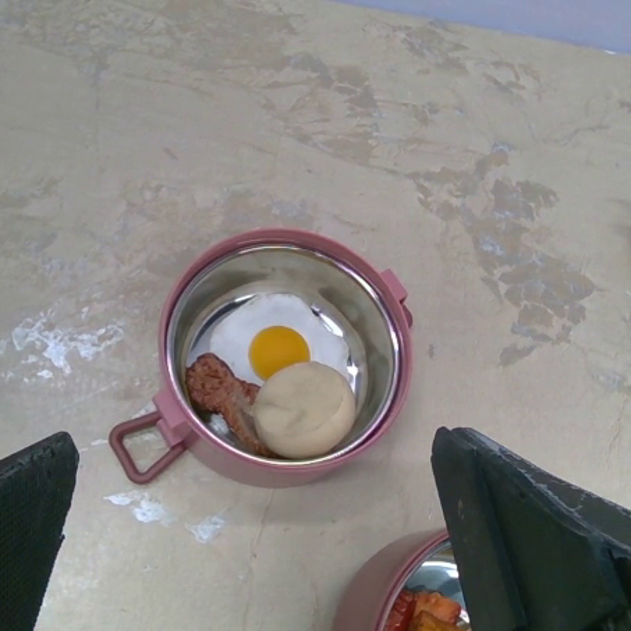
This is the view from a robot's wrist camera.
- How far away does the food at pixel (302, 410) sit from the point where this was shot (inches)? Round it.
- 13 in, roughly.
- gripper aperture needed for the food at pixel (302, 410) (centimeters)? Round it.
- Probably around 6 cm.
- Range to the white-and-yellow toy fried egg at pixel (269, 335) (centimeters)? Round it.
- Estimated at 39 cm.
